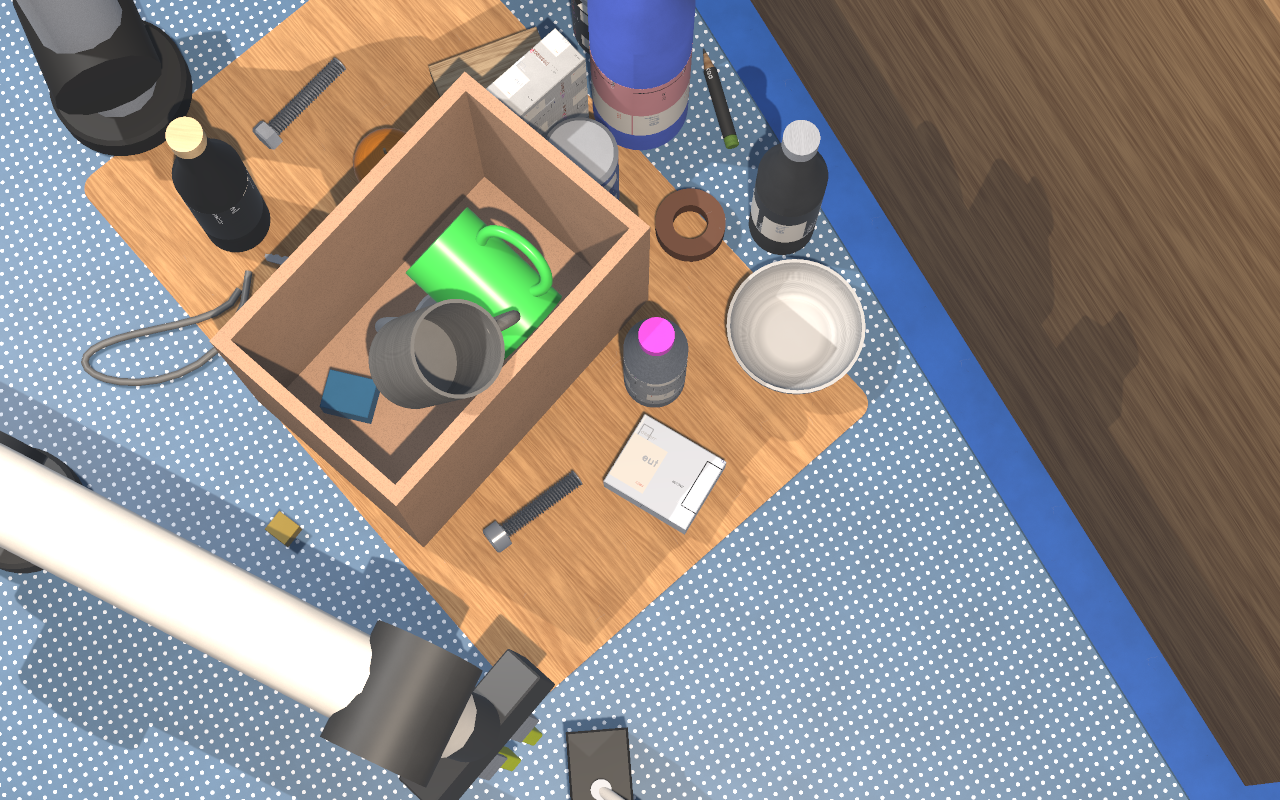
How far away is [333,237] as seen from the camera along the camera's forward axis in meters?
1.68

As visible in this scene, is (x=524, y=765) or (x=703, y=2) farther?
(x=703, y=2)

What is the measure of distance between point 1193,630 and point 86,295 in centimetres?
125.6

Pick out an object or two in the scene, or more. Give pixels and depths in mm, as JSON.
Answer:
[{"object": "mug", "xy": [488, 274], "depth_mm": 1704}, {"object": "block", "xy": [349, 396], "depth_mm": 1829}]

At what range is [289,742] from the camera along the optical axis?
1796 mm

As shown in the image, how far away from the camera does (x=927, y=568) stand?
1.83 meters

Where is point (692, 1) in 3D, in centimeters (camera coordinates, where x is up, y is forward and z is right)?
(32.3, 168.9, 4.3)

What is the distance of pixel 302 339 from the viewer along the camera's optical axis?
5.896 feet

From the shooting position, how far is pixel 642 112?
181.4cm

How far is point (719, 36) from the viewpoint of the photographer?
2.66 m

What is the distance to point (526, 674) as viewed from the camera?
1589 millimetres

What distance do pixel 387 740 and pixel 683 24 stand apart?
0.63 meters

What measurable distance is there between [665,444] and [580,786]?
12.07 inches

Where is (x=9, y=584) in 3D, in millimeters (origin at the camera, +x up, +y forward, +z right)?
(-161, 1825, -552)

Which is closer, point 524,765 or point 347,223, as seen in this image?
point 347,223

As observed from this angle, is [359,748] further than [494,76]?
No

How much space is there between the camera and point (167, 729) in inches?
70.80

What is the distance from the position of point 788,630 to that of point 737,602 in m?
0.05
